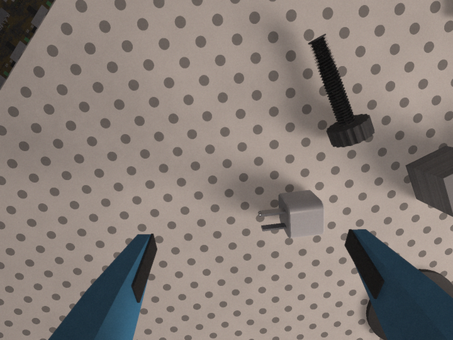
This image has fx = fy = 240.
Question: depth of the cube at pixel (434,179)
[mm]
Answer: 173

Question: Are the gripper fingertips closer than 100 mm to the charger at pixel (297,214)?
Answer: Yep

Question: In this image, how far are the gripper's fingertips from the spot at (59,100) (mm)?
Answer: 163

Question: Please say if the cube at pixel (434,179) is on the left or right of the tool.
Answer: right

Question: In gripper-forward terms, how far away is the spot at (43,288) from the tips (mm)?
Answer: 32

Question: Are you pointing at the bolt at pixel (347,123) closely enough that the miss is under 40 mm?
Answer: Nope

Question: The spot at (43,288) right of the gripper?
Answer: Nope

